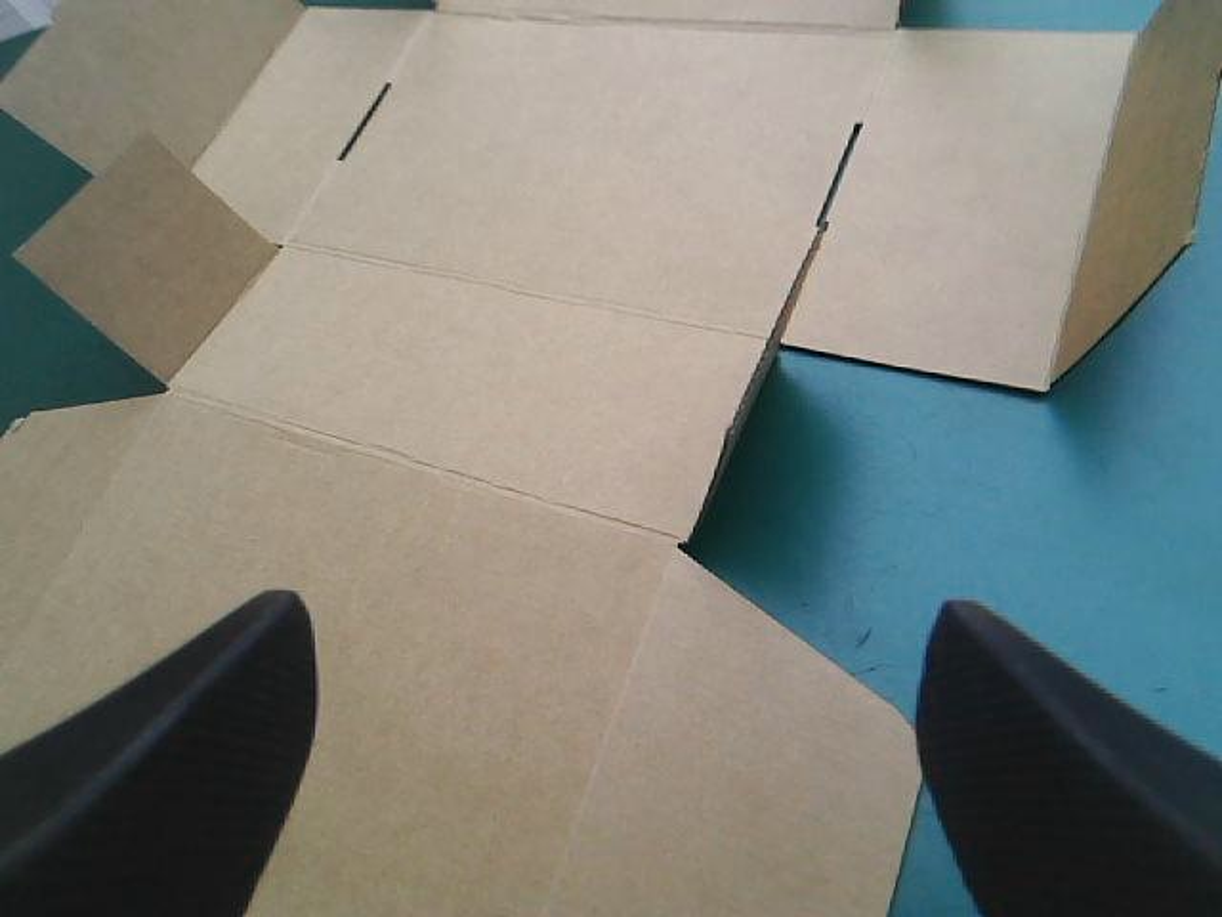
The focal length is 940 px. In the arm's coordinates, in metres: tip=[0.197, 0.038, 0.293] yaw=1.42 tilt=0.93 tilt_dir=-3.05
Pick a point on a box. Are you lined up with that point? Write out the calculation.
Box: at (575, 191)
Spot straight below the gripper: (814, 845)
Gap right in the picture ≈ -0.087 m
Gap up in the picture ≈ 0.294 m
Picture right, in the arm's axes = (cos(yaw), sin(yaw)) = (cos(1.42), sin(1.42)) = (0.150, 0.989)
Picture up, in the arm's axes = (-sin(yaw), cos(yaw)) = (-0.989, 0.150)
Move = gap right × picture right + gap up × picture up = -0.087 × (0.150, 0.989) + 0.294 × (-0.989, 0.150) = (-0.304, -0.042) m
Goal = tip + move = (0.197, 0.038) + (-0.304, -0.042) = (-0.107, -0.004) m
Length of the move = √((-0.304)² + (-0.042)²) = 0.307 m
Lined up (within 0.02 m)? 0.307 ≥ 0.02, so no
